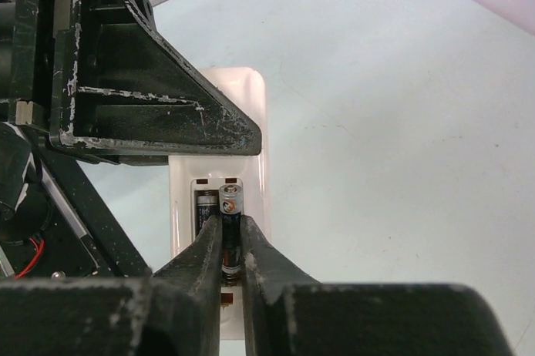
Along the line the hand is pointing, how far ahead of the fingertips does the dark battery at x=206, y=196 lie? Roughly is fine.
Approx. 1 centimeter

